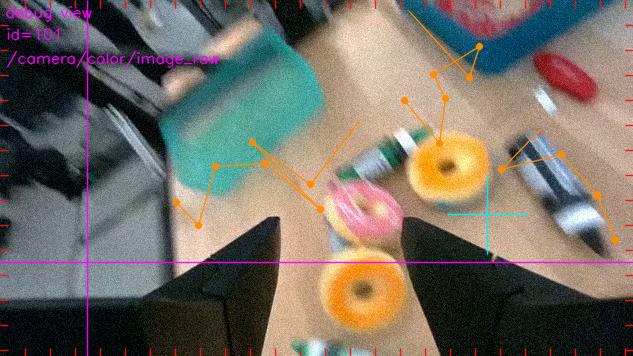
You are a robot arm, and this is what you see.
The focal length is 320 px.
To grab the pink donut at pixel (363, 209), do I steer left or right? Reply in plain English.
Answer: To line up with the pink donut at pixel (363, 209), the gripper must shift right.
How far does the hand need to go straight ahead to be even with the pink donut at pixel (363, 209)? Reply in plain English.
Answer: Measured along the approach axis, the fingertips are short of the pink donut at pixel (363, 209) by 0.209m.
